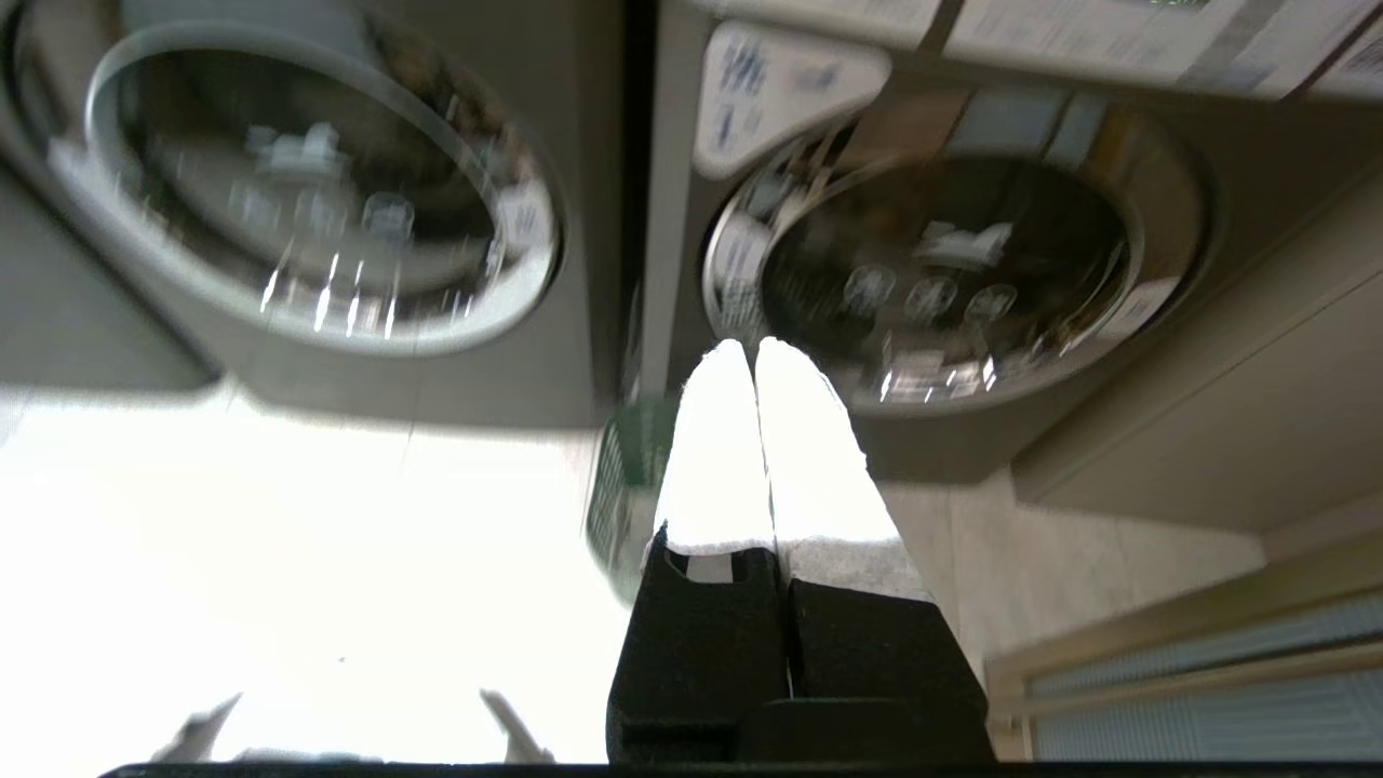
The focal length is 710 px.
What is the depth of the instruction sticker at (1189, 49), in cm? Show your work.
True span ~ 29.2 cm
Opposite edges: (945, 49), (1333, 49)
Span in the image = 1333 - 945 = 388 px
Depth = focal length * true span / span in the image = 710 * 29.2 / 388 = 53.4 cm
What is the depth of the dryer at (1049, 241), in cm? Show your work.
True span ~ 68.5 cm
Opposite edges: (647, 241), (1277, 241)
Span in the image = 1277 - 647 = 630 px
Depth = focal length * true span / span in the image = 710 * 68.5 / 630 = 77.2 cm
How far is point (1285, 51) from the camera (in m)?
0.540
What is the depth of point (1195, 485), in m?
1.249
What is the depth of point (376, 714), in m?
1.076
